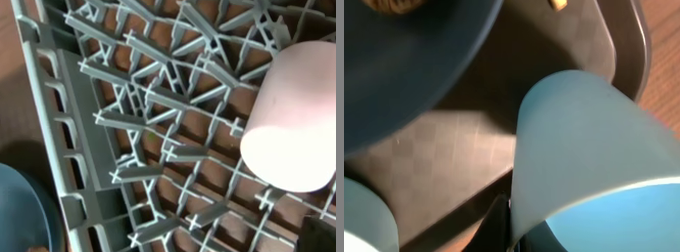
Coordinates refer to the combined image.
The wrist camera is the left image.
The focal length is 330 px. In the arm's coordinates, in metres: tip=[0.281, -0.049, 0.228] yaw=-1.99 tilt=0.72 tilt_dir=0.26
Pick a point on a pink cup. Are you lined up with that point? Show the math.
Pink cup: pixel (310, 116)
Spot straight below the gripper: (262, 192)
Gap right in the image: about 0.039 m
Gap up in the image: about 0.052 m
Image right, in the arm's axes = (cos(yaw), sin(yaw)) = (cos(-1.99), sin(-1.99)) = (-0.407, -0.913)
Image up, in the arm's axes = (-sin(yaw), cos(yaw)) = (0.913, -0.407)
Move = gap right * image right + gap up * image up = 0.039 * (-0.407, -0.913) + 0.052 * (0.913, -0.407) = (0.032, -0.057) m
Target = tip + move = (0.281, -0.049) + (0.032, -0.057) = (0.313, -0.106) m
Length of the move = sqrt(0.032^2 + (-0.057)^2) = 0.065 m
Lined up (within 0.02 m)? 0.065 >= 0.02, so no
